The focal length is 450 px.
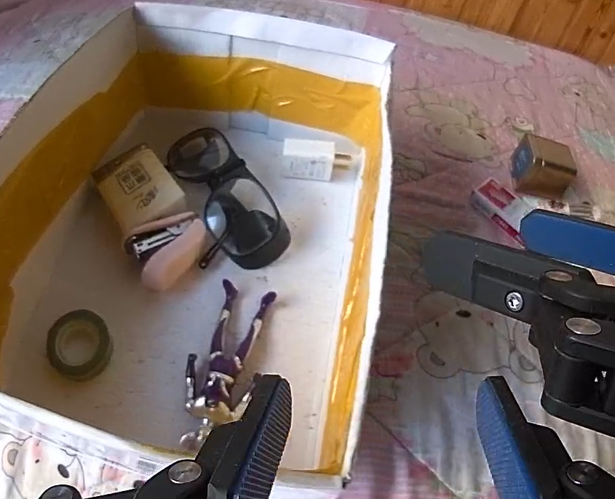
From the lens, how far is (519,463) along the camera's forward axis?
0.074 metres

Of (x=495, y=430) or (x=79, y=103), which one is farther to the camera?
(x=79, y=103)

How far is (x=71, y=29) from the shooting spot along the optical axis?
20.01 inches

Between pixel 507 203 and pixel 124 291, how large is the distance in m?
0.331

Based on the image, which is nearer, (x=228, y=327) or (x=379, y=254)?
(x=379, y=254)

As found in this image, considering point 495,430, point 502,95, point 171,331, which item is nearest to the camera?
point 495,430

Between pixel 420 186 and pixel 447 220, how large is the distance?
4.4 centimetres

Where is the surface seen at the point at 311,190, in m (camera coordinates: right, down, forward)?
(0.003, -0.050, 0.379)

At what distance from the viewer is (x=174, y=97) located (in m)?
0.390

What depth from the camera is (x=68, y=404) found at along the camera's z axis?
25.2cm

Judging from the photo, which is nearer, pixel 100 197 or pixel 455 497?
pixel 455 497

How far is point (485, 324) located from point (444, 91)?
0.310m

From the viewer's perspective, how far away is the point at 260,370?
0.930 feet

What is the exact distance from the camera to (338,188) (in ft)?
1.256

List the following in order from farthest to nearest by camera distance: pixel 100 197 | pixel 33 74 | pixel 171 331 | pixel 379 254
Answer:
1. pixel 33 74
2. pixel 100 197
3. pixel 171 331
4. pixel 379 254

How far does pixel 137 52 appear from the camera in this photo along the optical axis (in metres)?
0.354

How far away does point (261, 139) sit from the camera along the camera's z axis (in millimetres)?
408

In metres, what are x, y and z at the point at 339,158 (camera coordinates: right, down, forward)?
(0.026, -0.077, 0.376)

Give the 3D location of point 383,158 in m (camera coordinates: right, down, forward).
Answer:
(0.041, -0.050, 0.241)

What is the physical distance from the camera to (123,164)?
337 millimetres

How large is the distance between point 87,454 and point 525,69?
2.303 feet

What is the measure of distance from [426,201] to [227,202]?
17.4cm

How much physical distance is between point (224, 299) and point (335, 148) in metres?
0.153
